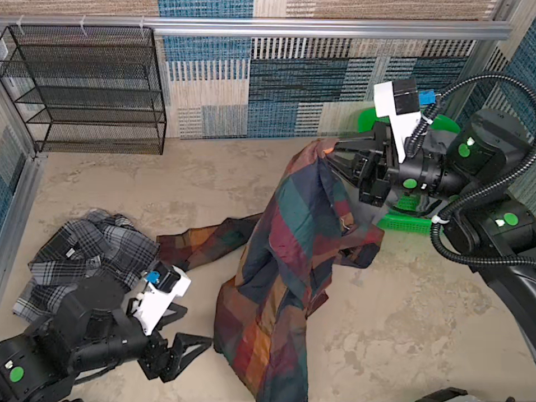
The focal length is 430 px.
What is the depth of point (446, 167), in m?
0.51
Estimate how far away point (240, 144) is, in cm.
123.6
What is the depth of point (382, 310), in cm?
91.2
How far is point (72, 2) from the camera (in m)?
0.94
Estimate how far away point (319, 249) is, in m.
0.71
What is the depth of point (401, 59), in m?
1.08
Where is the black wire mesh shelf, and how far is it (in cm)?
(74, 89), 113.1 cm
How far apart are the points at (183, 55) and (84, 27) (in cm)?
24.5
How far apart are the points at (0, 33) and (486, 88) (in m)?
1.14
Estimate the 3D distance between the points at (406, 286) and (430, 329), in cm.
10.0
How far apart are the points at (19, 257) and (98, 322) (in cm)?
60.4
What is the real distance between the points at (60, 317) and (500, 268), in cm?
49.4
